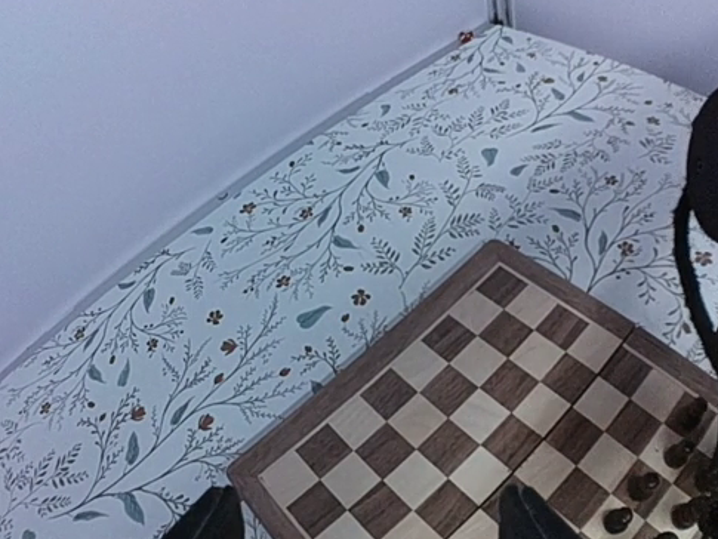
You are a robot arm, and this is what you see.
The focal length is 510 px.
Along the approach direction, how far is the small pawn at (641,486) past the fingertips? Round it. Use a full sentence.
In the pointing direction, the distance still to close between the jaws and the small pawn at (641,486) is 11 centimetres.
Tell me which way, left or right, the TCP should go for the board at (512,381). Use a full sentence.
Compared with the jaws, the board at (512,381) is off to the right.
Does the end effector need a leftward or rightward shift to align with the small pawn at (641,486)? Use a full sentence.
The lateral correction needed for the small pawn at (641,486) is to the right.
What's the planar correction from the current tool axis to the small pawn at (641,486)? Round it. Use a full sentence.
To center the small pawn at (641,486) on the tool axis, the gripper moves 17 centimetres right and 15 centimetres down.
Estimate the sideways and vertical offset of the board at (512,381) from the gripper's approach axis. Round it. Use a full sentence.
The alignment correction needed for the board at (512,381) in the gripper's frame is 10 centimetres right and 13 centimetres down.
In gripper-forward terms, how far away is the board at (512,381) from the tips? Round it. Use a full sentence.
Along where the gripper points, the separation between its tips and the board at (512,381) is 20 centimetres.
